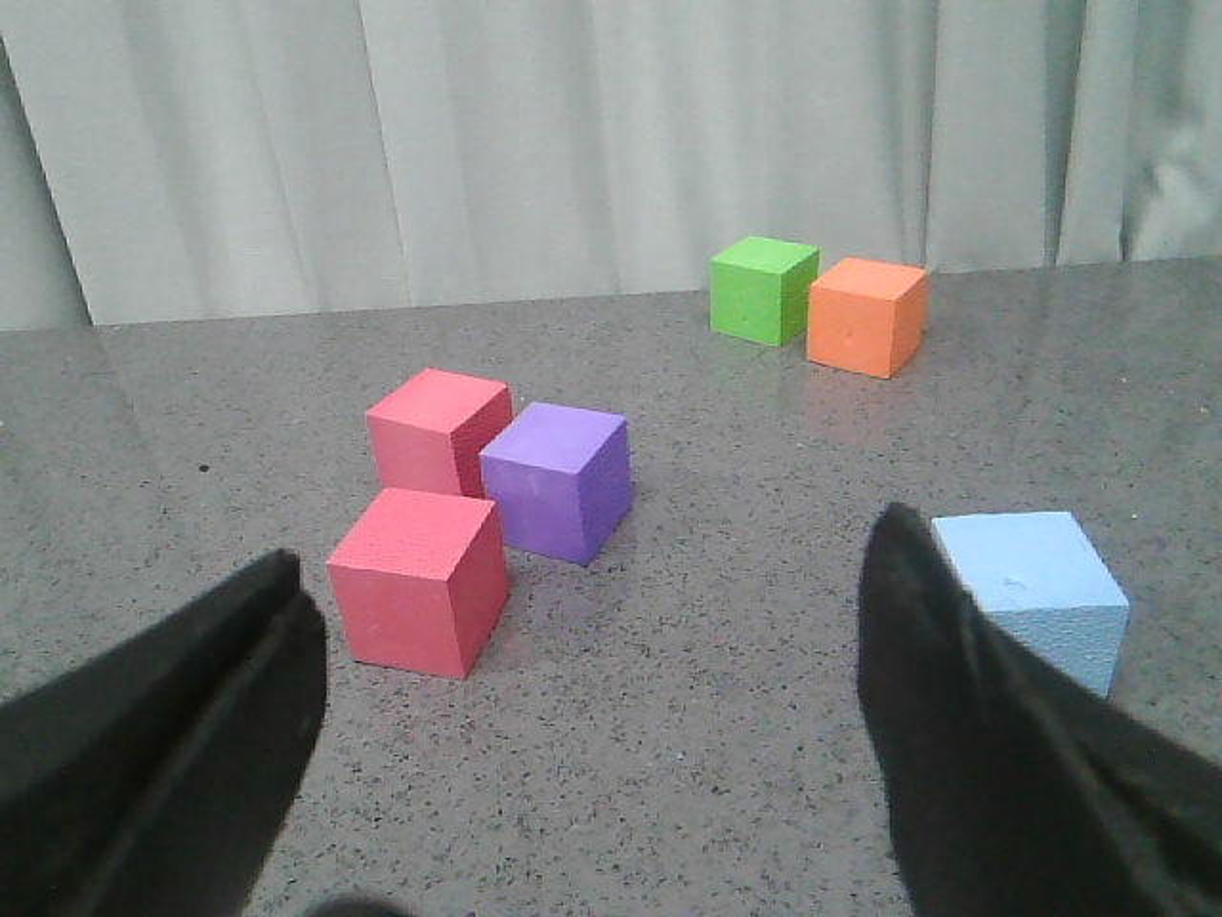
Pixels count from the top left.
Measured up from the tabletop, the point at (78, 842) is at 265 millimetres.
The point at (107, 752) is 269 millimetres above the tabletop.
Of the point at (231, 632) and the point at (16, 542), the point at (16, 542) is lower.
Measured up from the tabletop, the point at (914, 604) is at 254 millimetres.
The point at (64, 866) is 265 millimetres above the tabletop.
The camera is 323 millimetres above the tabletop.
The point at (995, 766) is 251 millimetres above the tabletop.
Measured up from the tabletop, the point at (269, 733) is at 251 millimetres.
